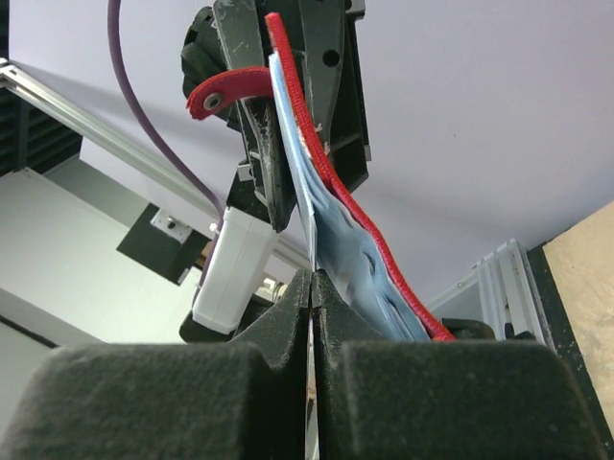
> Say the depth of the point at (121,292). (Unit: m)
2.66 m
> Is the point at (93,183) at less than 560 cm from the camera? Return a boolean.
true
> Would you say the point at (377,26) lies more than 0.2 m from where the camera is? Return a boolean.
true
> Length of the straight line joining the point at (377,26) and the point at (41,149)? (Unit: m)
3.23 m
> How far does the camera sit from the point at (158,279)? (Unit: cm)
286 cm
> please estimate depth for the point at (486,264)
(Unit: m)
0.69 m
